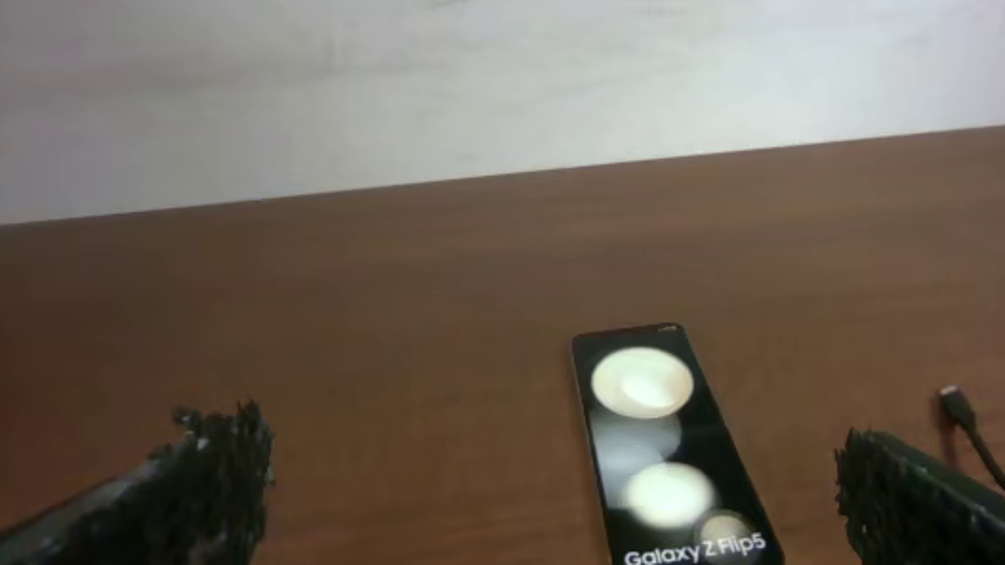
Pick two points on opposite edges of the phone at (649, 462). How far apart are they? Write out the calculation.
Real span ≈ 7.0 cm
Edges: (596, 473), (732, 446)
Span in pixels = √((732 − 596)² + (473 − 446)²) = 139 px
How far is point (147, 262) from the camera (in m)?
0.526
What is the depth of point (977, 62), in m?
0.623
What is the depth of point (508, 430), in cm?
33.4
